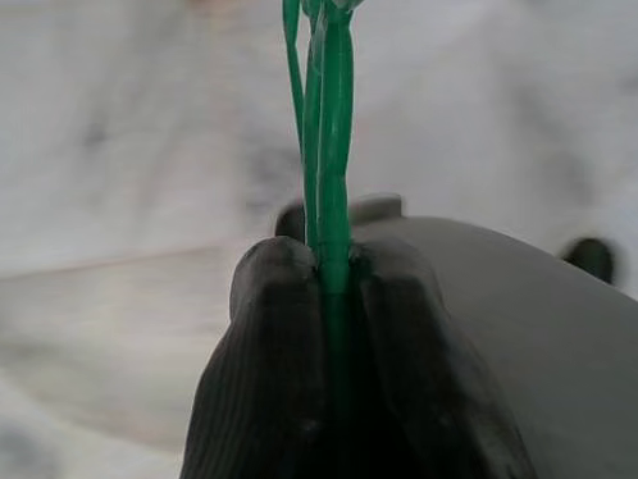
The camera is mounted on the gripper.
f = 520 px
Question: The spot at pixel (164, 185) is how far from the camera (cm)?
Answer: That's 59.6 centimeters.

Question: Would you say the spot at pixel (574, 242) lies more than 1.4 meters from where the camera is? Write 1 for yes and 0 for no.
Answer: 0

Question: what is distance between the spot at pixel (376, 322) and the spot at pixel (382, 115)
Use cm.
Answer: It comes to 55.2 centimeters.

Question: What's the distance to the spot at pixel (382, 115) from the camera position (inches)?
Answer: 23.4 inches.

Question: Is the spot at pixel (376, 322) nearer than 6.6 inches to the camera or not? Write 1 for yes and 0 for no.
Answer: 1

